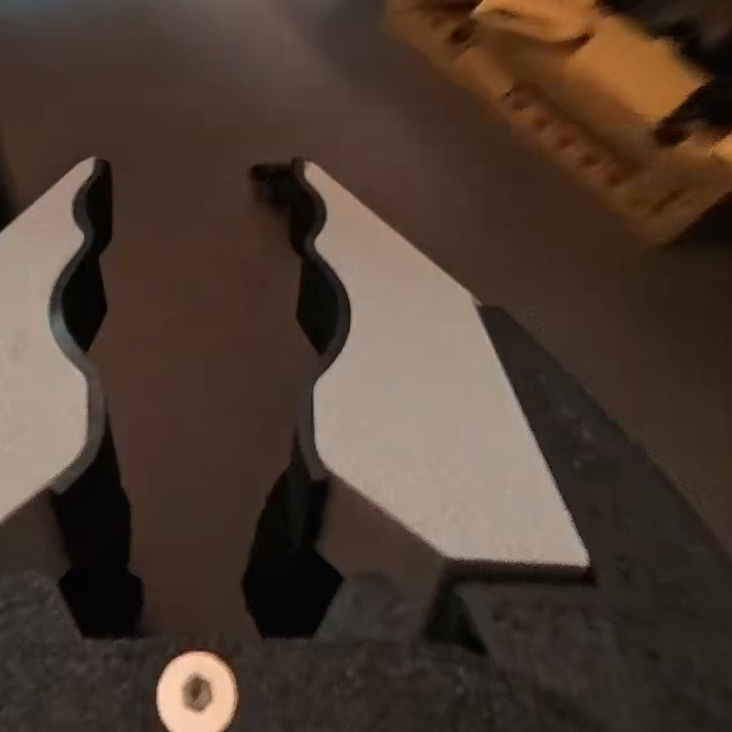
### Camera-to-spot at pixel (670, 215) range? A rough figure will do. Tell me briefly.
18 cm, roughly.

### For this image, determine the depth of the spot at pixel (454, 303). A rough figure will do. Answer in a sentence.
The depth is 10 cm.

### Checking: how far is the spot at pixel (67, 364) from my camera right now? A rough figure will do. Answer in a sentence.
It's about 8 cm away.

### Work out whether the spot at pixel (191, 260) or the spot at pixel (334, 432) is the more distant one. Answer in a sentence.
That's the spot at pixel (191, 260).

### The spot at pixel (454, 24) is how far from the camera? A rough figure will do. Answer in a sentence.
It's about 19 cm away.

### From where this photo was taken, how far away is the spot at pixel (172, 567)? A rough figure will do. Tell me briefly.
Roughly 18 cm.

